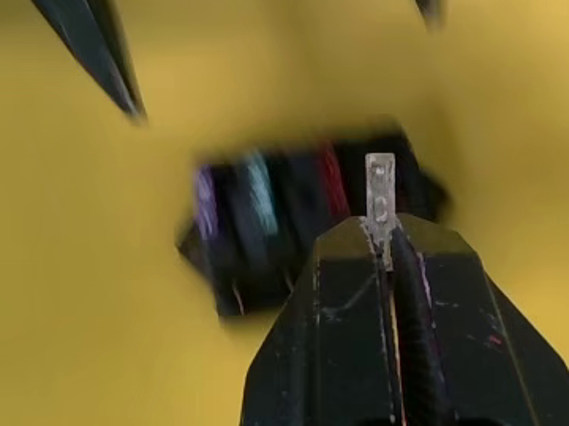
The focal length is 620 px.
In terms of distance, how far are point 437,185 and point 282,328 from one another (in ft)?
0.403

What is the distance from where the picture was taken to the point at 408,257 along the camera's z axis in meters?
0.079

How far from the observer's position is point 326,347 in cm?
6.4

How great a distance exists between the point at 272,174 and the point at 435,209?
1.90 inches

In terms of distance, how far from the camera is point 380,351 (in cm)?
6.3

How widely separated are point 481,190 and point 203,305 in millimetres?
91

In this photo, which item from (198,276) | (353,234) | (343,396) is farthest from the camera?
(198,276)

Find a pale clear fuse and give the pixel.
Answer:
[378, 186]

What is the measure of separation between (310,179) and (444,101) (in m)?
0.055

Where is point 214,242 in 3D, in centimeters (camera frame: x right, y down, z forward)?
(-1.9, 0.8, 17.0)

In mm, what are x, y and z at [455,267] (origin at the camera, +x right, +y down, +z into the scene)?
(21, 7, 74)

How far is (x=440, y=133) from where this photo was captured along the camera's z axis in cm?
18.9

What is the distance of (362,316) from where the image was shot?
0.068m

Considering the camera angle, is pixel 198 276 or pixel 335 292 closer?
pixel 335 292

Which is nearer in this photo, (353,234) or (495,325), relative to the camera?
(495,325)

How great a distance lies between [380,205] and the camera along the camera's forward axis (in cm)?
9.5

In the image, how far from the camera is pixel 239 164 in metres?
0.174

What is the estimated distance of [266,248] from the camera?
16.9 centimetres
